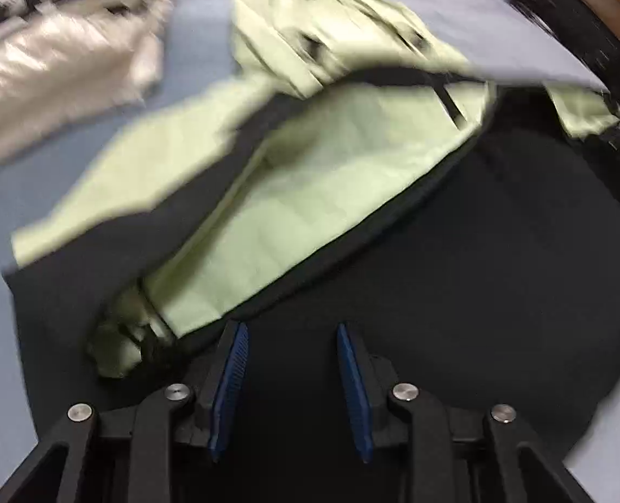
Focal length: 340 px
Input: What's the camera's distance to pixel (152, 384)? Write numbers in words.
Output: One hundred sixteen millimetres
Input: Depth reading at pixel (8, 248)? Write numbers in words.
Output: One hundred forty-five millimetres
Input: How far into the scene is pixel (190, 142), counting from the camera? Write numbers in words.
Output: One hundred eighty-three millimetres
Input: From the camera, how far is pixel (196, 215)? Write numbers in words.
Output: One hundred forty-four millimetres
